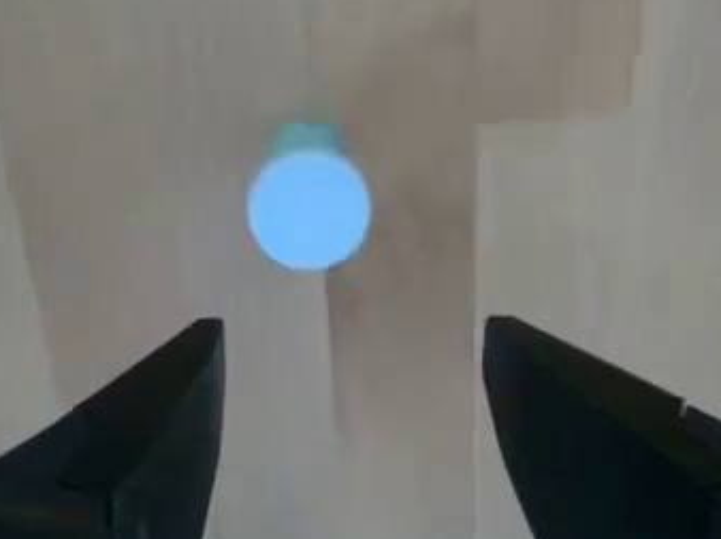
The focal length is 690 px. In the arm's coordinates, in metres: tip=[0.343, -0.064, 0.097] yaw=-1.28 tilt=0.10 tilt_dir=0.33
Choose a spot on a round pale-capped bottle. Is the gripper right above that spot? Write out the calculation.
Round pale-capped bottle: pixel (310, 207)
Spot straight below the gripper: (341, 268)
Error right in the image ~ -0.006 m
Error up in the image ~ 0.013 m
Image right, in the arm's axes = (cos(yaw), sin(yaw)) = (cos(-1.28), sin(-1.28)) = (0.287, -0.958)
Image up, in the arm's axes = (-sin(yaw), cos(yaw)) = (0.958, 0.287)
Move = error right * image right + error up * image up = -0.006 * (0.287, -0.958) + 0.013 * (0.958, 0.287) = (0.011, 0.009) m
Target = tip + move = (0.343, -0.064) + (0.011, 0.009) = (0.354, -0.055) m
Length of the move = sqrt(0.011**2 + 0.009**2) = 0.014 m
Lined up (within 0.02 m)? 0.014 < 0.02, so yes
